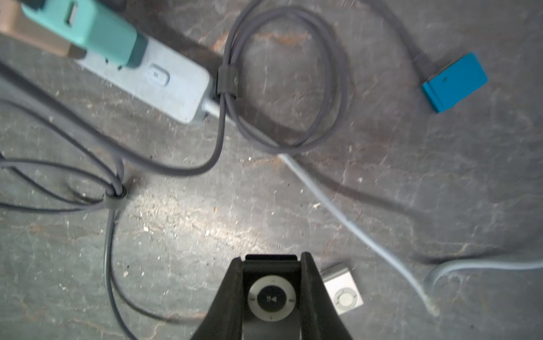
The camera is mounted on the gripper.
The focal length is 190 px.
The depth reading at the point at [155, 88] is 0.152 meters.
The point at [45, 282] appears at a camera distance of 0.208 meters.
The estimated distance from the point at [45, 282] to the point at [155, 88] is 0.241 meters.
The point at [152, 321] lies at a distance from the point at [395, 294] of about 0.261 meters.
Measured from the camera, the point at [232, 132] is 0.181 meters away.
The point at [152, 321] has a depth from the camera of 0.209 meters.
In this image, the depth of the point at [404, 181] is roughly 0.181 meters.
